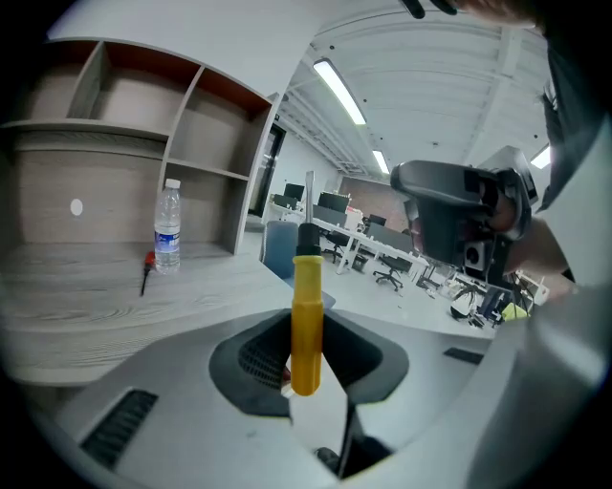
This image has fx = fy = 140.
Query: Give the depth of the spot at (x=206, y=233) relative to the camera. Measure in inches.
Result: 19.8 inches
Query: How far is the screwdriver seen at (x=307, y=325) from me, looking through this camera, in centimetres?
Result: 8.7 centimetres
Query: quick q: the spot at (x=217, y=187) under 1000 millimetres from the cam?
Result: Yes
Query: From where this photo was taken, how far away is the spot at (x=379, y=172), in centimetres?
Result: 433.2 centimetres
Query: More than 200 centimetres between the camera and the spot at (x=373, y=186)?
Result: Yes
